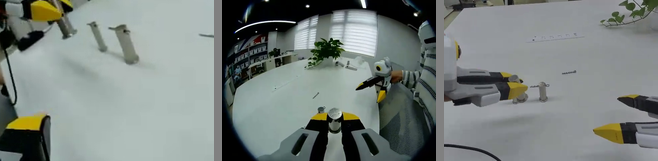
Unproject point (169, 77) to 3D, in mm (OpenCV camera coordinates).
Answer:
(88, -3, 235)

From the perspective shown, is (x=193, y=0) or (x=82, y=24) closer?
(x=193, y=0)

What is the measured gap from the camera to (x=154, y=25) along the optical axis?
13.98 inches

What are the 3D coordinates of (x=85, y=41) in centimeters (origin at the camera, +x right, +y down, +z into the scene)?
(-5.5, -9.3, 42.1)

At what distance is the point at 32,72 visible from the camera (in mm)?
406

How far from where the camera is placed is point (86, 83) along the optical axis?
0.980 feet

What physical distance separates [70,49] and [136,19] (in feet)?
0.593

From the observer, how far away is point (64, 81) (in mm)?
327

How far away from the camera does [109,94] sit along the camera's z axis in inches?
10.14

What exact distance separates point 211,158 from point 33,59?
46.4 cm

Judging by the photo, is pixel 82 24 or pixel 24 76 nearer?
pixel 24 76

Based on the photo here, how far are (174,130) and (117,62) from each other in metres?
0.168

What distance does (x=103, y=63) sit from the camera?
32.4cm

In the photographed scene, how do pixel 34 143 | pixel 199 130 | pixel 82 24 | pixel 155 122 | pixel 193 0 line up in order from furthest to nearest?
pixel 82 24 > pixel 193 0 > pixel 155 122 > pixel 199 130 > pixel 34 143

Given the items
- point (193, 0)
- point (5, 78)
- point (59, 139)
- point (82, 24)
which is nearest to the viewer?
point (59, 139)

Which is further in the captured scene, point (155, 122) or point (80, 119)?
point (80, 119)

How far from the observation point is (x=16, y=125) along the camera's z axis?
0.427ft

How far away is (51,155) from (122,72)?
16.7 centimetres

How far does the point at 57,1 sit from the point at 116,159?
0.213 meters

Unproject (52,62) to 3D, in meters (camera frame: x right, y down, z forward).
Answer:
(-0.131, -0.038, 0.405)

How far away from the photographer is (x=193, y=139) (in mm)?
159

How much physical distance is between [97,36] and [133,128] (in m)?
0.199

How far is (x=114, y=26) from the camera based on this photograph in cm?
42.6
